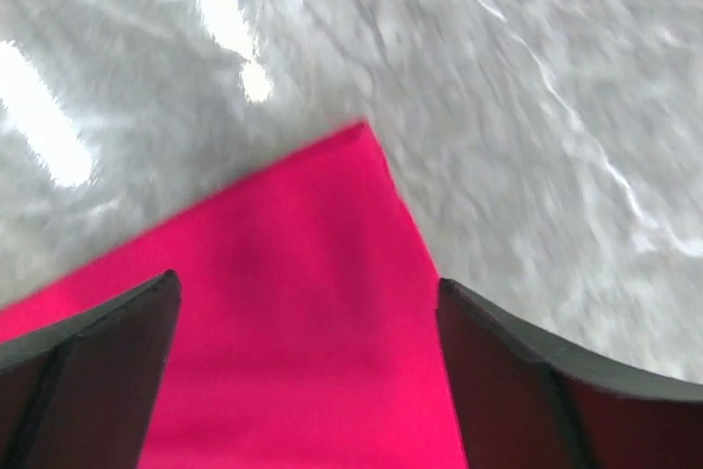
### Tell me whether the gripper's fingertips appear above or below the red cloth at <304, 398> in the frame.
Above

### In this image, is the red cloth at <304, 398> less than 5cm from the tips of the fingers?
No

